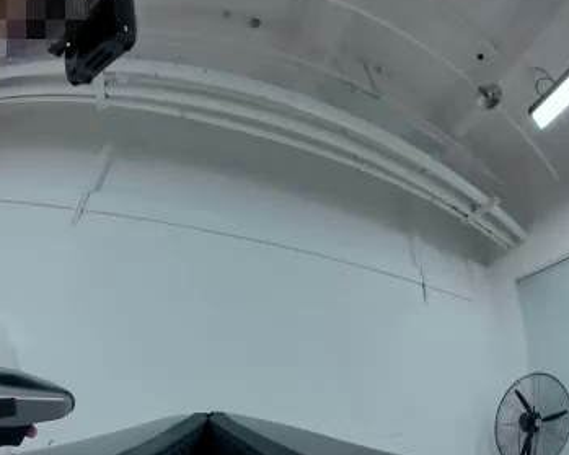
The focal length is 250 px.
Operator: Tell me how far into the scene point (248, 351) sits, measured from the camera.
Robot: 107.6 cm
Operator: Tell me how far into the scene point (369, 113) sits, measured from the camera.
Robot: 194.8 cm
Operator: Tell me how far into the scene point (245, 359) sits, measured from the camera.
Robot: 104.5 cm
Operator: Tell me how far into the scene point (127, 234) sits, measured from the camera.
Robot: 114.7 cm
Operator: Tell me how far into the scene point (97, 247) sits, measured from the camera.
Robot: 103.5 cm
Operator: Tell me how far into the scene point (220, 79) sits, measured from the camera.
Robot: 122.0 cm
